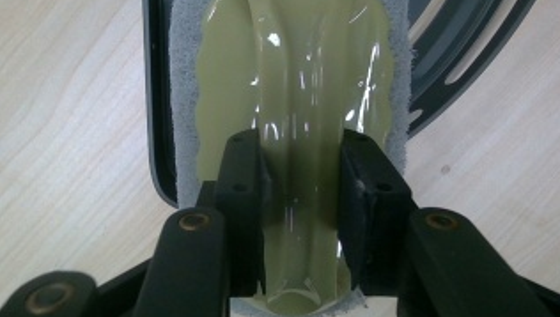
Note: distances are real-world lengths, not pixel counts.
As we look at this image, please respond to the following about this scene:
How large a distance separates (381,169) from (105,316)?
6.1cm

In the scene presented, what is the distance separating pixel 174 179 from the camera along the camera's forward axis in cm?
21.3

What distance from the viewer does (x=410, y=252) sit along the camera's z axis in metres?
0.074

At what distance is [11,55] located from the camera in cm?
21.2

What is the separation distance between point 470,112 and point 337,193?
19.3cm

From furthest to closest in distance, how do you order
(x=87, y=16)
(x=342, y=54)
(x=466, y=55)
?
1. (x=466, y=55)
2. (x=87, y=16)
3. (x=342, y=54)

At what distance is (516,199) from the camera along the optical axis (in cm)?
27.2

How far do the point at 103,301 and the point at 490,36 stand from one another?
9.98 inches

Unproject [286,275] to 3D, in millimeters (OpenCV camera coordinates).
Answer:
(1, 30, 102)

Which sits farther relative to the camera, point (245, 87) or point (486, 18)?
point (486, 18)

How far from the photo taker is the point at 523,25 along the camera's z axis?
243 millimetres

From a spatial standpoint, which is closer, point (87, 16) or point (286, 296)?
point (286, 296)

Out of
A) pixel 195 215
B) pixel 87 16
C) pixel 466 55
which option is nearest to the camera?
pixel 195 215

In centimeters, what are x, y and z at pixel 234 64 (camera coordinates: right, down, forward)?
(-1.2, -2.6, 10.4)

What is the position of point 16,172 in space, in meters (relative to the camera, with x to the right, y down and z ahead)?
(-0.162, 0.009, 0.228)

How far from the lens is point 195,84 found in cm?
11.5

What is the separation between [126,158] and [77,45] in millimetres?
73

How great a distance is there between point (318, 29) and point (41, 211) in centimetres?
22.5

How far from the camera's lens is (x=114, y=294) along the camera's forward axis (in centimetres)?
6.6

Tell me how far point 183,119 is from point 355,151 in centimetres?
5.8

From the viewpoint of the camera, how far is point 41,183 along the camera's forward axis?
232 mm

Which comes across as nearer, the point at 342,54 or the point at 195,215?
the point at 195,215

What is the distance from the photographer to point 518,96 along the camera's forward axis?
0.254 m
